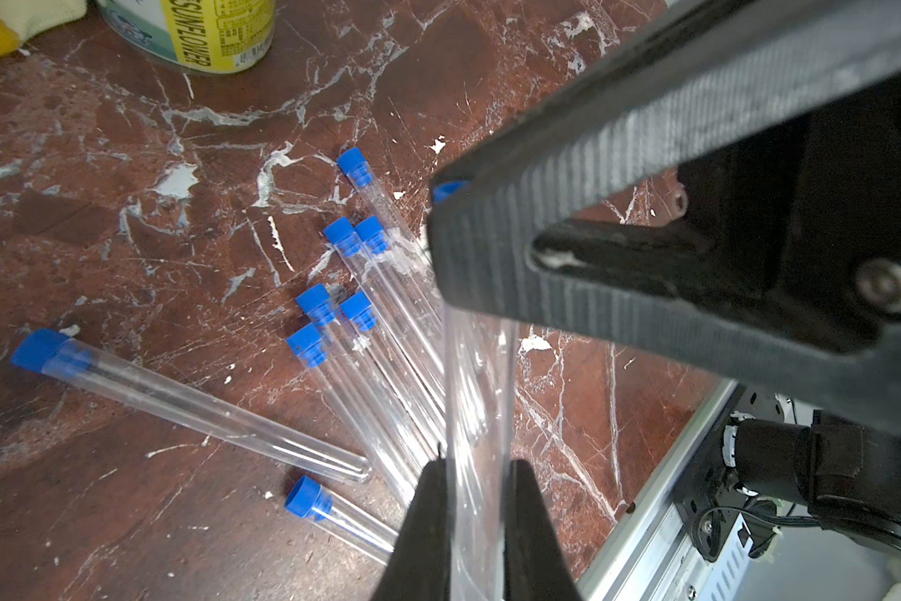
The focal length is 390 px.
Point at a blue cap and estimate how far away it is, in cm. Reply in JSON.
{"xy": [311, 499], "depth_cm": 19.5}
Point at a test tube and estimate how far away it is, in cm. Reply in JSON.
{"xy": [52, 354], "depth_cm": 15.8}
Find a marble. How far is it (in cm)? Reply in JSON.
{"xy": [139, 189], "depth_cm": 19.2}
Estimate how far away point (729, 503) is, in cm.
35.5
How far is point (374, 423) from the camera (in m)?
0.23
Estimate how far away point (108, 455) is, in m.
0.17
